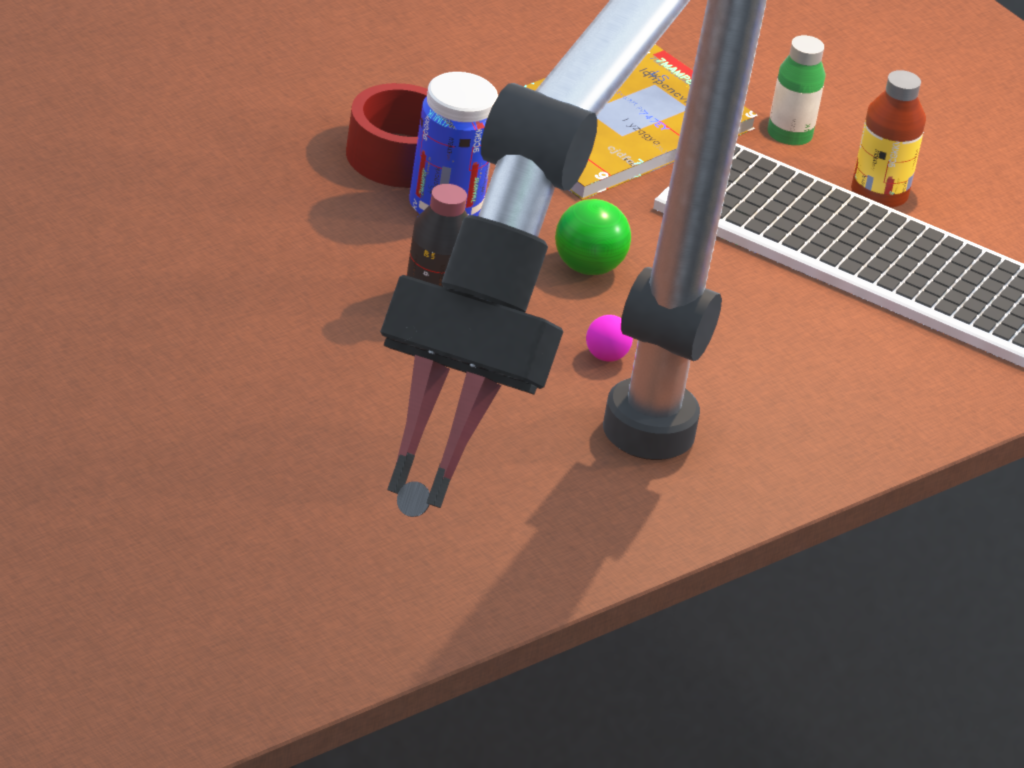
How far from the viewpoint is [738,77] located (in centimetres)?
353.9

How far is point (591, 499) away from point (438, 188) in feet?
1.050

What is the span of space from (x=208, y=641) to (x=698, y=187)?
0.539 metres

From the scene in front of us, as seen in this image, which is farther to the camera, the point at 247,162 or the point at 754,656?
the point at 754,656

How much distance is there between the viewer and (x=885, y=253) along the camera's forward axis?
3.994m

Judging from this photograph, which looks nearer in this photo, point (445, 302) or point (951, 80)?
point (445, 302)

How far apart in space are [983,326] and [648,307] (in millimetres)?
399

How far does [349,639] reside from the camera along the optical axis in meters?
3.497

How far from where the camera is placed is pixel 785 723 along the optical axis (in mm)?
4617

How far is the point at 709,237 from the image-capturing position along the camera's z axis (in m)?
3.626

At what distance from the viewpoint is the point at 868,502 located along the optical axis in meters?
3.733

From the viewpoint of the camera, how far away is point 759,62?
4254mm

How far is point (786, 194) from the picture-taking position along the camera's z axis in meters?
4.049

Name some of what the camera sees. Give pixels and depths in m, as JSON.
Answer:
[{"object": "keyboard", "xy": [874, 253], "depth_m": 3.995}]

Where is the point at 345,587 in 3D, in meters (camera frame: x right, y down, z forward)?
(-0.132, 0.161, 3.547)

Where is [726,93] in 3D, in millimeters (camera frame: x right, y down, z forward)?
(170, -230, 3544)

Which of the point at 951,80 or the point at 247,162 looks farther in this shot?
the point at 951,80

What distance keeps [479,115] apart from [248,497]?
0.467 metres
